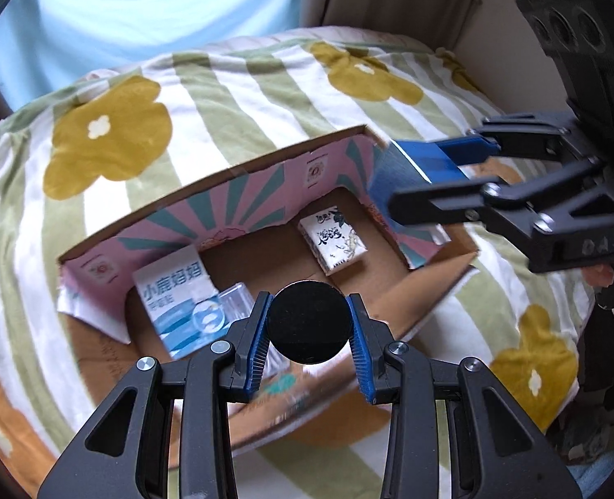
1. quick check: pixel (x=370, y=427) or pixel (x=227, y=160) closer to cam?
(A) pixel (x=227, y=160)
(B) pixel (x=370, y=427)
(B)
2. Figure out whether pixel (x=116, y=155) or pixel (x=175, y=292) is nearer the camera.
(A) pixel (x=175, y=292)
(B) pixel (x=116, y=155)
(A)
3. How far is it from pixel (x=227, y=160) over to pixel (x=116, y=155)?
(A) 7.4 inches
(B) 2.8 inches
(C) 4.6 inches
(A)
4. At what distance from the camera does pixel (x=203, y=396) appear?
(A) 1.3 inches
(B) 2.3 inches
(B)
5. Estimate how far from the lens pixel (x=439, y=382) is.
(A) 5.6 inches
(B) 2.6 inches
(B)
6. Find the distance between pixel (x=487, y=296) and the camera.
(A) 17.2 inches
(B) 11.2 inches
(B)
